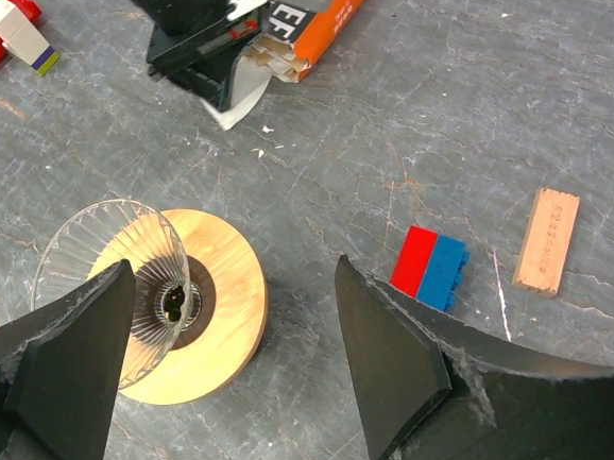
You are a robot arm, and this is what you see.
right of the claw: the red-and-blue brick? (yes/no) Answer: yes
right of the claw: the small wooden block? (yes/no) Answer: yes
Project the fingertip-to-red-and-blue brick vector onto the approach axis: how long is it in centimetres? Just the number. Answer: 9.0
